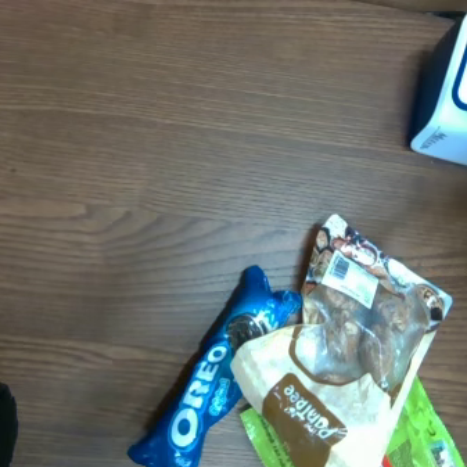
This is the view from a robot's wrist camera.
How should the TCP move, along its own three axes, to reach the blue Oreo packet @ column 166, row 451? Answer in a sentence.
Relative to the jaws and in their own frame, the blue Oreo packet @ column 166, row 451 is 6.4 centimeters left, 23.0 centimeters down and 18.1 centimeters forward.
